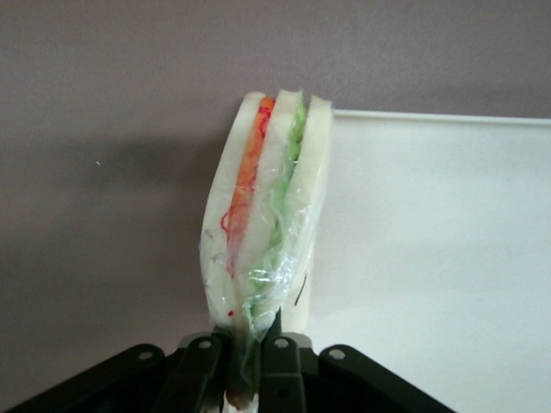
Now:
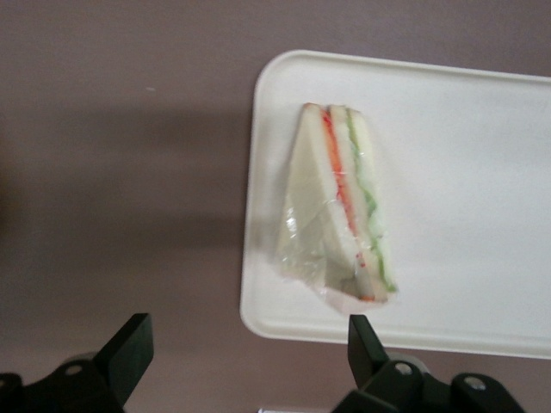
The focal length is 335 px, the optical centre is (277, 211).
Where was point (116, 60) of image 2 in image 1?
[53, 132]
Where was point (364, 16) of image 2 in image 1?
[353, 62]
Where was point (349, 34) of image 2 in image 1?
[336, 84]
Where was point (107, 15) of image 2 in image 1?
[37, 80]
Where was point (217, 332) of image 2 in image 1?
out of view
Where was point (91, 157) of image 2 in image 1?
[29, 248]
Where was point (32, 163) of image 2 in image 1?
out of view
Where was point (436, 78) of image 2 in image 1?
[446, 128]
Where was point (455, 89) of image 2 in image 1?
[470, 139]
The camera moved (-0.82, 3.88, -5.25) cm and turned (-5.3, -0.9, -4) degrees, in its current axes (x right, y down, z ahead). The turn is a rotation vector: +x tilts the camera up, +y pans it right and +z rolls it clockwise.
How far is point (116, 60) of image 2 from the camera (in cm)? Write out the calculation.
Match in image 1: (53, 132)
Lens distortion: small
With the camera's turn undone = (53, 132) rotated by (5.3, 0.9, 4) degrees = (61, 84)
Shift in x = 61 − 116 = -55 px
Pixels from centre = 61 − 277 = -216 px
Depth = (focal length × move right − pixels from centre × move ahead) / shift = (335 × (-0.82) − (-216) × (-5.25)) / (-55) = (-274.7 − 1134) / (-55) = -1408.7 / (-55) = 25.6 cm
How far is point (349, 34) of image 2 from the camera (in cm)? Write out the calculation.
Match in image 1: (336, 84)
Lens distortion: small
With the camera's turn undone = (336, 84) rotated by (5.3, 0.9, 4) degrees = (354, 52)
Shift in y = 52 − 34 = 18 px
Pixels from centre = 52 − 211 = -159 px
Depth = (focal length × move down − pixels from centre × move ahead) / shift = (335 × 3.88 − (-159) × (-5.25)) / 18 = (1299.8 − 834.75) / 18 = 465.05 / 18 = 25.8 cm
